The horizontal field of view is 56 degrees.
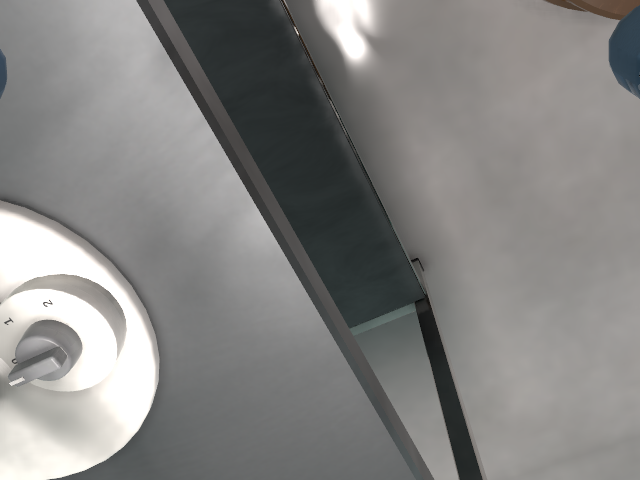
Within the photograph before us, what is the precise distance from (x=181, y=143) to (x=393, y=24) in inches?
46.29

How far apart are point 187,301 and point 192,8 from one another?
96.5cm

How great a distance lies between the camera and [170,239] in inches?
13.69

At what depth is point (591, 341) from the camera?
1.766 meters

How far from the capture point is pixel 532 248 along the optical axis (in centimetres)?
163.4

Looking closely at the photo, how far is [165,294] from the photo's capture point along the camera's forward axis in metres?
0.364

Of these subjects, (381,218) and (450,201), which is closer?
(381,218)

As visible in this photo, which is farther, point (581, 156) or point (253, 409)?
point (581, 156)

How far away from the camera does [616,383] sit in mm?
1834

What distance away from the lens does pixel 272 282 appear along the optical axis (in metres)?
0.360

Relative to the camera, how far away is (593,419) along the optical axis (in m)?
1.897

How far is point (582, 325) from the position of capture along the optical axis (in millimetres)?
1742

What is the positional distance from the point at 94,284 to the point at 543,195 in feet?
4.671

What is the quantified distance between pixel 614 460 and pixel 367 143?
1.365 metres

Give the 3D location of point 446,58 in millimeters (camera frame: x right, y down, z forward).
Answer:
(298, -427, 1416)

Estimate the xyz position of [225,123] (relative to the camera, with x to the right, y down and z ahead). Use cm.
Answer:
(-5.2, -6.5, 33.4)

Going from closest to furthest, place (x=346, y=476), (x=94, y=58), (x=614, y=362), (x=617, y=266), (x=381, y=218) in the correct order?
(x=94, y=58)
(x=346, y=476)
(x=381, y=218)
(x=617, y=266)
(x=614, y=362)

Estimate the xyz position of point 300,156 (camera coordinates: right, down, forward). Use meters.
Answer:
(-0.042, -0.182, 1.310)

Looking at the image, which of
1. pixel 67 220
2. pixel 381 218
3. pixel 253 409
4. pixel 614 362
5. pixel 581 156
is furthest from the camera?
pixel 614 362

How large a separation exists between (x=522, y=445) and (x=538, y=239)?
0.744 metres

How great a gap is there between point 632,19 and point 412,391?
181.1 cm

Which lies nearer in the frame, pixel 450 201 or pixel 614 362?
pixel 450 201

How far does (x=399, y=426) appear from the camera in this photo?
0.433m
